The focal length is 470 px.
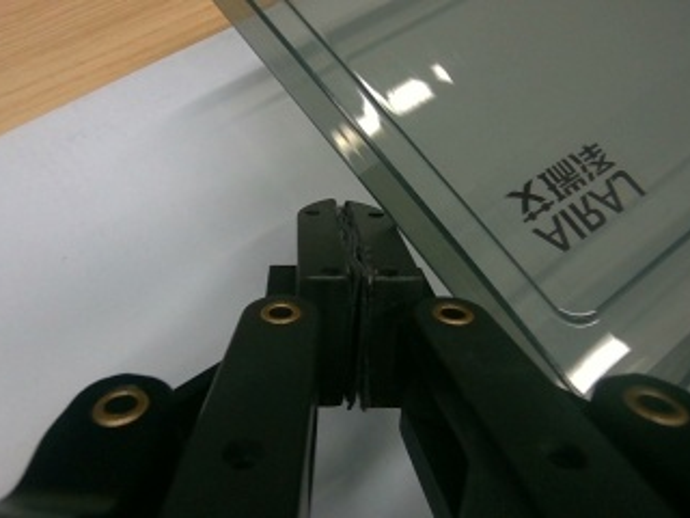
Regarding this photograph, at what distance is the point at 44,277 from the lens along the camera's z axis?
0.107 metres

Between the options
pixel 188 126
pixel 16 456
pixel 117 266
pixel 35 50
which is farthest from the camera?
pixel 35 50

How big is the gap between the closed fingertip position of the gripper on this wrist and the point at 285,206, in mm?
23

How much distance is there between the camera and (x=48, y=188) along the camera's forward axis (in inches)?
4.64

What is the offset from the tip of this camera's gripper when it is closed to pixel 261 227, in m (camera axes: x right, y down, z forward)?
(-0.022, -0.010, 0.007)

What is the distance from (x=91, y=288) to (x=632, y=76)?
16.2 centimetres

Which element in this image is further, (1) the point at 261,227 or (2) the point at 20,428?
(1) the point at 261,227

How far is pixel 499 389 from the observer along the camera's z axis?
0.203ft

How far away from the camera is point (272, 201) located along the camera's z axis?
121 millimetres

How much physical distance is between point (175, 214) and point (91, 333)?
3.5 centimetres

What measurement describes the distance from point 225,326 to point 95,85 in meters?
0.110

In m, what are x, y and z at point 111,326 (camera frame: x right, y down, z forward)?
(-0.054, 0.016, 0.104)

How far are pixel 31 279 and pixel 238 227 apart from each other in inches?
2.02

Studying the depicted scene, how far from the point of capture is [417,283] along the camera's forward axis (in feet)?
0.270

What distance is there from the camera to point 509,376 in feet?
0.211

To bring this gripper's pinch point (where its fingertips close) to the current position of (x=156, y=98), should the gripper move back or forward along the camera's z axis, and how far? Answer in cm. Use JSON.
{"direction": "forward", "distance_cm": 2.2}

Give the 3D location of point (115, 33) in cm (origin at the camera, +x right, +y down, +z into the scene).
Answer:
(-8.7, -8.5, 16.9)

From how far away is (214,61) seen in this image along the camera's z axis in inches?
5.56

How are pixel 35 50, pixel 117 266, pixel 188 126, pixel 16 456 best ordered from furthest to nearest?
pixel 35 50
pixel 188 126
pixel 117 266
pixel 16 456

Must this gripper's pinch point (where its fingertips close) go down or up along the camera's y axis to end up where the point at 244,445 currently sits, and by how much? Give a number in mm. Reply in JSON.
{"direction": "down", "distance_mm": 19}

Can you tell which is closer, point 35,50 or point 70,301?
point 70,301

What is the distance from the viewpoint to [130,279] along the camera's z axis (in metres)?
0.109

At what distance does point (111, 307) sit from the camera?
0.347ft

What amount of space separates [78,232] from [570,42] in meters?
0.155

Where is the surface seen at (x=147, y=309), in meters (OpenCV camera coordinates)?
(-0.046, 0.012, 0.106)
